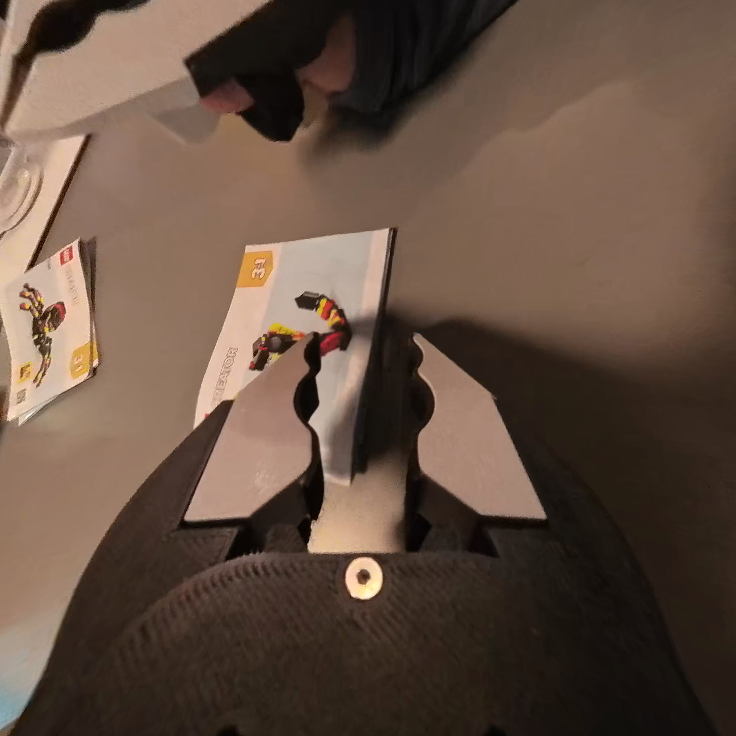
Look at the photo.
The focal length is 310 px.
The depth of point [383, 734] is 0.036 metres.
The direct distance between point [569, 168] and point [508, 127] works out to 0.041 metres.
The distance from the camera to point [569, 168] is 0.146 metres.
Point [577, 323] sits 0.131 metres from the camera.
